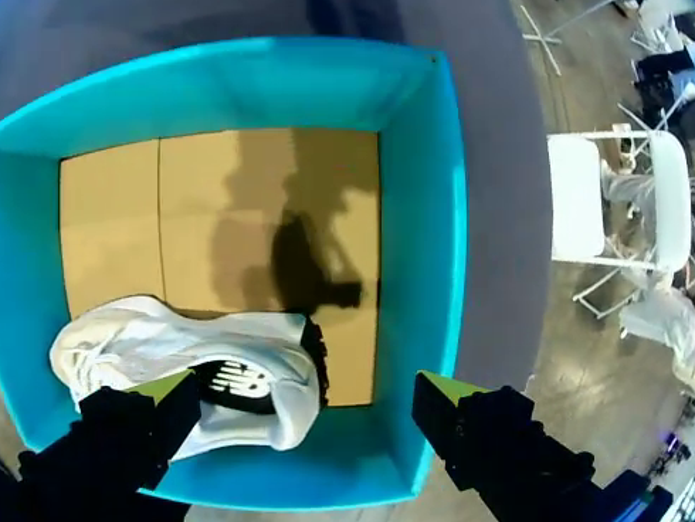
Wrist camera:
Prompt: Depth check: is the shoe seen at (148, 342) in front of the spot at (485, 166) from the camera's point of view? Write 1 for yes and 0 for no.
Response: 1

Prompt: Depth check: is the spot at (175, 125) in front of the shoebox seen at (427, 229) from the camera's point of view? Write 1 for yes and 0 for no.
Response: 0

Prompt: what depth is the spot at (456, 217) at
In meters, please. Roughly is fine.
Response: 0.14 m

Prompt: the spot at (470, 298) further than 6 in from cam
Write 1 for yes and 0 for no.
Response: 1

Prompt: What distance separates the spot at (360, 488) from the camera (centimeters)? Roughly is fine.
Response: 18 cm

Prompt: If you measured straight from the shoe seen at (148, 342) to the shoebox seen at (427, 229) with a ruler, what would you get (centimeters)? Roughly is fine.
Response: 22 cm

